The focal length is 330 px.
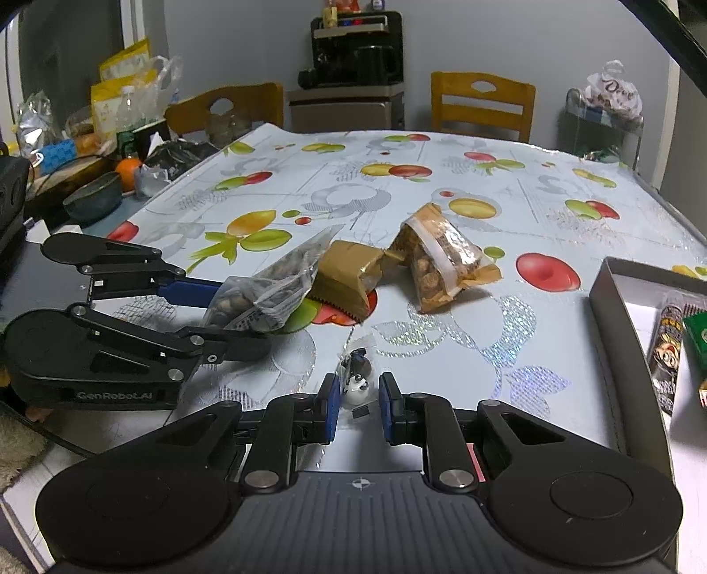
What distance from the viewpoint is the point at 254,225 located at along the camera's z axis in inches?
13.10

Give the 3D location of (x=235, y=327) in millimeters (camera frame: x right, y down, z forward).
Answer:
(-68, 14, 168)

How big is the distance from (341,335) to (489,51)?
4.761 feet

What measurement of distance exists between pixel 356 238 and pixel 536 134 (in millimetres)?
1367

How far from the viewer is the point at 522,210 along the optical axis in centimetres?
33.5

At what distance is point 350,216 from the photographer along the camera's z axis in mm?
332

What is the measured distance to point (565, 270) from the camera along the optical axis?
24.6cm

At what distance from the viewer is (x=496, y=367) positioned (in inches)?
7.03

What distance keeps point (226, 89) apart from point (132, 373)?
883mm

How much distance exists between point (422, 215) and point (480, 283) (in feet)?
0.203

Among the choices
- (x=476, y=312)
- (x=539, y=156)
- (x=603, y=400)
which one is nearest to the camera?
(x=603, y=400)

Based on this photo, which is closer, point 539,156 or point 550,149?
point 539,156

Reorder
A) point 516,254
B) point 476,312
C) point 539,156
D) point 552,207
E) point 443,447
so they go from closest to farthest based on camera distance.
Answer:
point 443,447, point 476,312, point 516,254, point 552,207, point 539,156

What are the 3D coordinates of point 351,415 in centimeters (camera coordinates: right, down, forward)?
(-0.5, 5.4, 14.9)

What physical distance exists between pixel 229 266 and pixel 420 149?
0.404 metres

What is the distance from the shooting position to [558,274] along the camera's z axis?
24.2cm

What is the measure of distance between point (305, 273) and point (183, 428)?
10.3cm

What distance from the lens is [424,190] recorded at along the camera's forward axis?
1.242 feet

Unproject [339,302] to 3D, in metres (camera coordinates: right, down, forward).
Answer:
(-0.015, 0.001, 0.219)

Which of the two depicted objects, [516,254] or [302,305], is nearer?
[302,305]

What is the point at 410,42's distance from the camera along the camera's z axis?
3.578 ft

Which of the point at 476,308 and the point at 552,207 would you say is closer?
the point at 476,308

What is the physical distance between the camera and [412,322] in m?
0.211
